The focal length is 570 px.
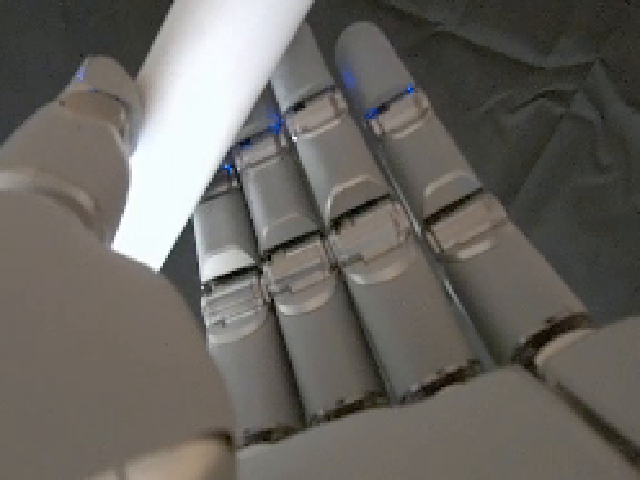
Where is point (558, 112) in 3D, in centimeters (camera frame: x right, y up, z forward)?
(17.9, 8.8, 45.8)

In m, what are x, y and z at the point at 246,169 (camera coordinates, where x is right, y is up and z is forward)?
(-0.018, 0.015, 0.133)

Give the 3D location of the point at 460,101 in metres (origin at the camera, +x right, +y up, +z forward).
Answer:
(0.113, 0.103, 0.488)

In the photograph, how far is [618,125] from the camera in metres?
0.443

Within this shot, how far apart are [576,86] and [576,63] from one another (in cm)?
1.6

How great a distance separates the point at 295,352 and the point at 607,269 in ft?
1.304

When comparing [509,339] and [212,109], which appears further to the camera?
[212,109]

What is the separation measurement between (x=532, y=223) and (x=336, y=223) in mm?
383

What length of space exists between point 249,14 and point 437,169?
1.87 inches

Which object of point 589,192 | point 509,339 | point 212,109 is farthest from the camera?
point 589,192

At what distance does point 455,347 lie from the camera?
0.099 m

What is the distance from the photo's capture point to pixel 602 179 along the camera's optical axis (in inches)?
17.61

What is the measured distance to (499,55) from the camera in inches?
18.68

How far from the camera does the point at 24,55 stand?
2.377ft

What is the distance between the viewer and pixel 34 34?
0.713m

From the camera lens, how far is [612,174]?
0.445 meters

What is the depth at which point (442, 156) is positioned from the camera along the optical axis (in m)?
0.123

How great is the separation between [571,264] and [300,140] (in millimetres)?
384

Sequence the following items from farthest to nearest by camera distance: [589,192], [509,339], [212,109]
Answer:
[589,192]
[212,109]
[509,339]

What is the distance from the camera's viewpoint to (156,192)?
124 mm

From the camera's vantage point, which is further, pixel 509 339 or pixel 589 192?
pixel 589 192

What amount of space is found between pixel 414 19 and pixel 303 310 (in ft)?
1.427

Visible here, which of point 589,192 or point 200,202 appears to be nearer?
point 200,202
